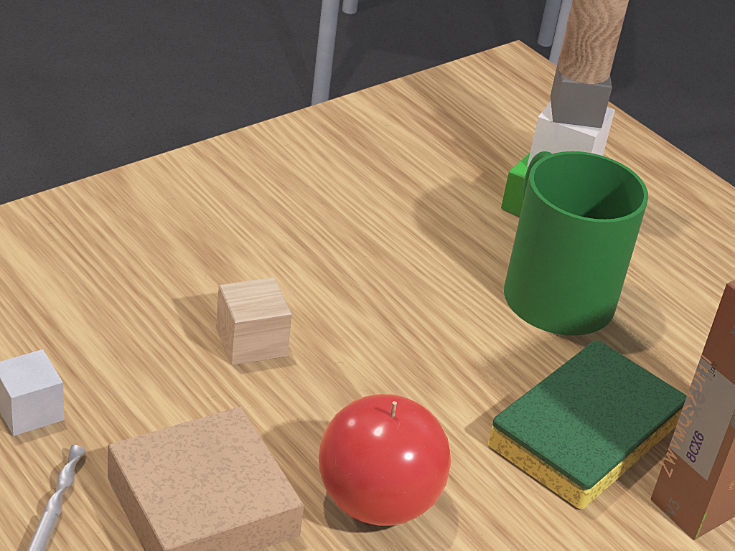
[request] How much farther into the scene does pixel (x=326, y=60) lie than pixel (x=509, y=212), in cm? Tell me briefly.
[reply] Roughly 130.0 cm.
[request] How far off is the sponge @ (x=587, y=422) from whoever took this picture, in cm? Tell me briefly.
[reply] About 88.5 cm from the camera.
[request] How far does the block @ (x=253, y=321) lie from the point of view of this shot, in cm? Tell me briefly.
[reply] Roughly 90.5 cm from the viewpoint.
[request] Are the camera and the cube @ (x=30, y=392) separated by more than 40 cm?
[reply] Yes.
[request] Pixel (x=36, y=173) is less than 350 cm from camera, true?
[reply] Yes.
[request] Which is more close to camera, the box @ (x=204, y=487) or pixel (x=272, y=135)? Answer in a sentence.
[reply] The closer one is the box @ (x=204, y=487).
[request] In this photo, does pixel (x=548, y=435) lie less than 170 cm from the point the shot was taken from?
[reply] Yes.
